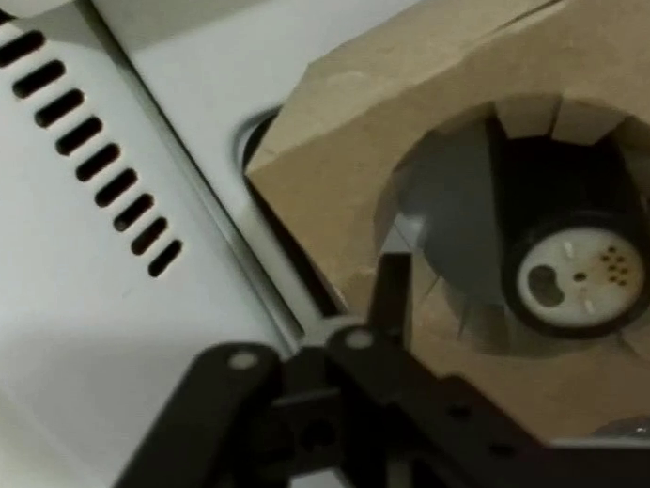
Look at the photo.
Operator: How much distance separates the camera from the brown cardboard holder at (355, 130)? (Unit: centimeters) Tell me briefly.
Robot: Depth: 16.1 centimetres.
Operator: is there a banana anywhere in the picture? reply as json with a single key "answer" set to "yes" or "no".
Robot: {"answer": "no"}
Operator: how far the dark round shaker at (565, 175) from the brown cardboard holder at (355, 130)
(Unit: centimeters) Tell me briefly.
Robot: The distance is about 5.0 centimetres.
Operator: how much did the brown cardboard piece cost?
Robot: can't tell from the photo
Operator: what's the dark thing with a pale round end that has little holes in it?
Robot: it looks like a black shaker, maybe for salt or spices, with a pale perforated top.
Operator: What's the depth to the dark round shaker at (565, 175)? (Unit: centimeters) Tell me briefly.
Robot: Depth: 15.1 centimetres.
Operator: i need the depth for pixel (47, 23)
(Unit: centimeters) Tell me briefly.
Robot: Looks like 24.2 centimetres.
